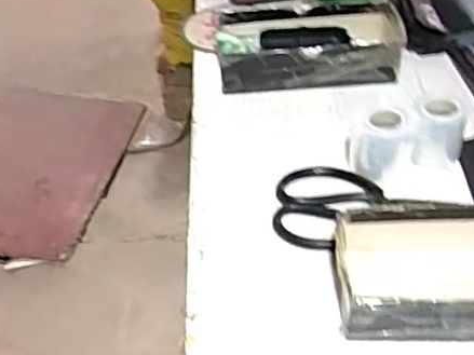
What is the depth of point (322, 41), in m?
0.757
